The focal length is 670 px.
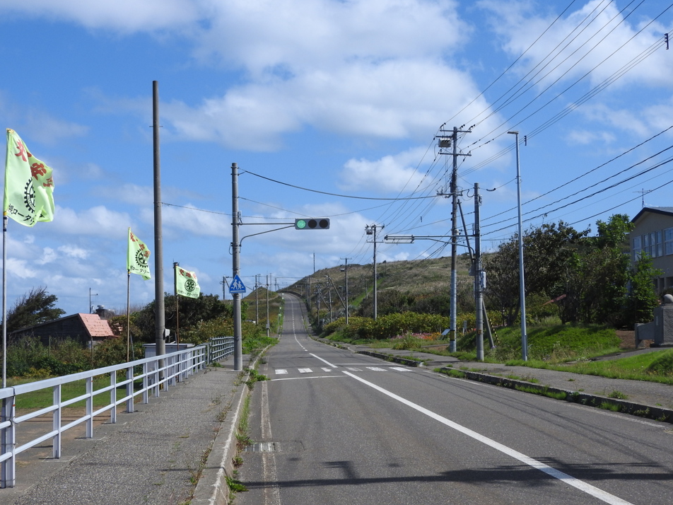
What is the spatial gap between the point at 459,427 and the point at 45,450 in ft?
19.8

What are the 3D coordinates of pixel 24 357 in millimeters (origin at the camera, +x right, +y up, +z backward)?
(-15602, -5252, -33552)

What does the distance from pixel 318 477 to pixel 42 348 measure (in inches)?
1308

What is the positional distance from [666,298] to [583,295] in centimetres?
1166

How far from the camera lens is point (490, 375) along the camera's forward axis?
19.7 meters

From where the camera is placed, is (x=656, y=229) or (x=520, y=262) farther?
(x=656, y=229)

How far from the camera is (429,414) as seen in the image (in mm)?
12143

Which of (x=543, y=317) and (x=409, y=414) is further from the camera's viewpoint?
(x=543, y=317)

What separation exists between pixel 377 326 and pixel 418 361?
1349 inches

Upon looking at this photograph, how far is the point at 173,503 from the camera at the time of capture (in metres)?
5.70

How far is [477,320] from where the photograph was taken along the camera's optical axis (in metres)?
30.1

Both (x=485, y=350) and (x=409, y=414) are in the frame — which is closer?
(x=409, y=414)

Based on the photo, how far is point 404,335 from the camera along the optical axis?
6124 cm

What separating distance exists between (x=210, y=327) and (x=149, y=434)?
3504cm

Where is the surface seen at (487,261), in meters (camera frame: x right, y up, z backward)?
(9.85, -0.58, -44.05)

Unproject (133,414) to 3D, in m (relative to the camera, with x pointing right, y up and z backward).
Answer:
(-3.55, -2.83, -11.73)

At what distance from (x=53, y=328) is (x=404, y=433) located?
48.4 meters

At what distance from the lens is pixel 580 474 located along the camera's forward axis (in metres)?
7.10

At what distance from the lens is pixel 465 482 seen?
271 inches

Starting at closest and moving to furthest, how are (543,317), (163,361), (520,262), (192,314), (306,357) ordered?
(163,361)
(520,262)
(306,357)
(543,317)
(192,314)

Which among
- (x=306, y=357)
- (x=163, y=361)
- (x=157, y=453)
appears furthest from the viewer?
(x=306, y=357)

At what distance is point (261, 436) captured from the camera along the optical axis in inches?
414

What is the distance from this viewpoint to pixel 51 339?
4998cm
